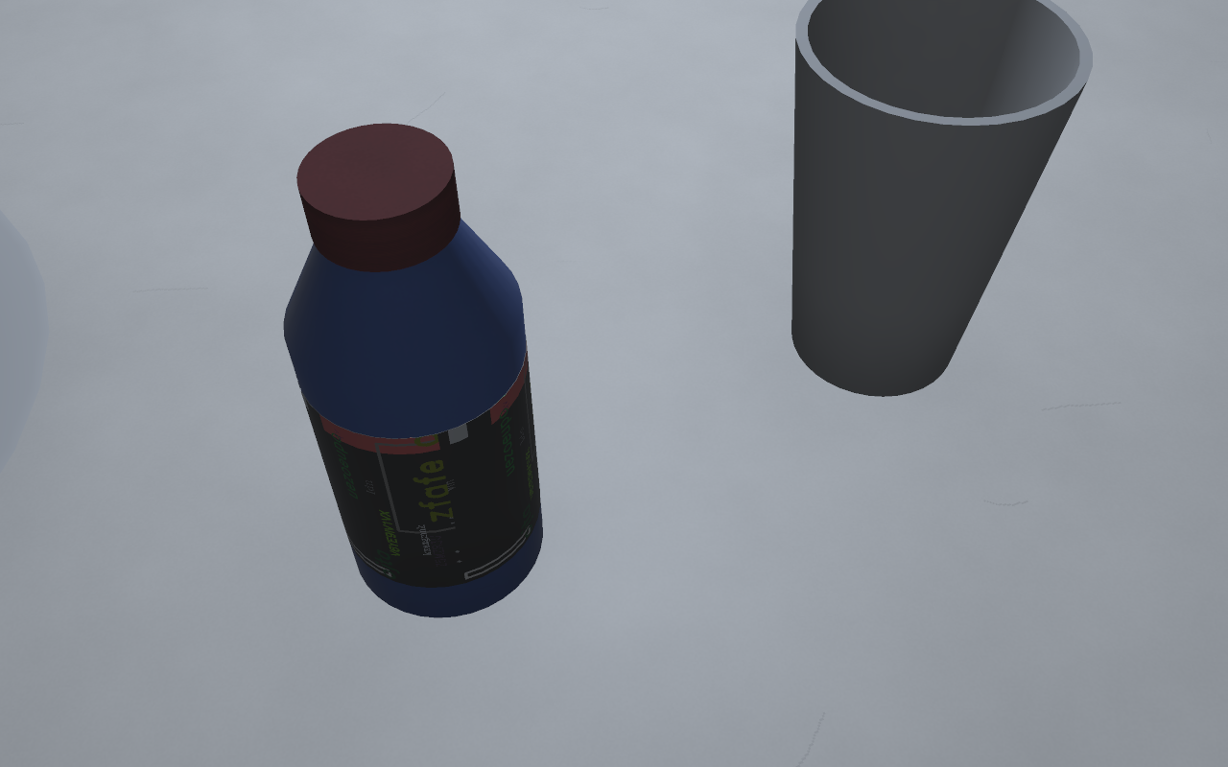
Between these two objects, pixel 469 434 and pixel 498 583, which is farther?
pixel 498 583

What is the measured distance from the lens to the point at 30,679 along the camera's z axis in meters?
0.286

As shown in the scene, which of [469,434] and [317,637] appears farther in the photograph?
[317,637]

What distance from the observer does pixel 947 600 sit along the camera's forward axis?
0.982ft

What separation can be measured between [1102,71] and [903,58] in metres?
0.184

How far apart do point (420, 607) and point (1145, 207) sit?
0.289 m

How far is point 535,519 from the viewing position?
29.7 cm

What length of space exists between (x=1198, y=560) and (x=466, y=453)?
0.658ft

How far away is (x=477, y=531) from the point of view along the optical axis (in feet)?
0.895

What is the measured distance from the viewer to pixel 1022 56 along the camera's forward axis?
30.4cm

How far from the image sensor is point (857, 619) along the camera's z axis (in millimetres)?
296

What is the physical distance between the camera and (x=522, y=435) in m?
0.267

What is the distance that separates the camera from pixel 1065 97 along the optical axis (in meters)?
0.266

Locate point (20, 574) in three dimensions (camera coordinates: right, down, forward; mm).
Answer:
(-159, 51, 306)

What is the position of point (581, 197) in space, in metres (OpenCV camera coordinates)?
(-0.012, -0.067, 0.410)

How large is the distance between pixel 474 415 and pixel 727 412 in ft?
0.386

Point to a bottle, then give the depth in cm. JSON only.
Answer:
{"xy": [414, 375], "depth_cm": 23.0}

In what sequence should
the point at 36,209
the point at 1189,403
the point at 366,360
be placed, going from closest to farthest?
1. the point at 366,360
2. the point at 1189,403
3. the point at 36,209
